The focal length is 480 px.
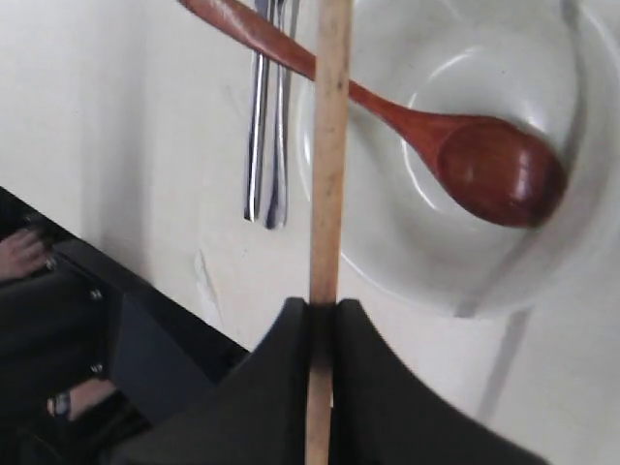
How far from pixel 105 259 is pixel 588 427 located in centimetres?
38.8

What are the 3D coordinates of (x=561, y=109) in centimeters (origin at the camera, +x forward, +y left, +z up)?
(19.7, -10.3, 4.2)

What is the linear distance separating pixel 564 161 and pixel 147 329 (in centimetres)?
34.3

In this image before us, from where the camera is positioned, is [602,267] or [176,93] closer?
[602,267]

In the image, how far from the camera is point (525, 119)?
206mm

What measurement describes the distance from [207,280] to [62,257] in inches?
6.52

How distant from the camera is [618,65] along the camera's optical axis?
0.187m

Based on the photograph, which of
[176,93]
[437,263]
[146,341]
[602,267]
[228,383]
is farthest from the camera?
[146,341]

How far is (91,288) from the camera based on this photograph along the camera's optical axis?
16.38 inches

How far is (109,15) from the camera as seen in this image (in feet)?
1.243

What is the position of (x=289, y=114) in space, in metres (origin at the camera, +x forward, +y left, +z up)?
(0.287, 0.012, 0.059)

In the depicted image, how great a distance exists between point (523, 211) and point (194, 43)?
24.0 centimetres

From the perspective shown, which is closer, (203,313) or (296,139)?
(296,139)

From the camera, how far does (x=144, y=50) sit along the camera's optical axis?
36.1 cm

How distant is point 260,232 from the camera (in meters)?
0.321

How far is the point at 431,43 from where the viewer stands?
0.228m

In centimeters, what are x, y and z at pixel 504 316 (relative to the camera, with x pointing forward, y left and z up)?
(22.9, -9.3, -4.9)

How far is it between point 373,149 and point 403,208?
0.117 ft

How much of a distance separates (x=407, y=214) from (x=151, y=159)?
0.224 metres

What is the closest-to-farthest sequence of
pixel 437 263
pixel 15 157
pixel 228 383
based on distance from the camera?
pixel 228 383 → pixel 437 263 → pixel 15 157

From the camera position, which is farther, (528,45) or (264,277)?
(264,277)

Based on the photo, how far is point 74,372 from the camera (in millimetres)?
411

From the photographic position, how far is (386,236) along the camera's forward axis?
0.823 ft
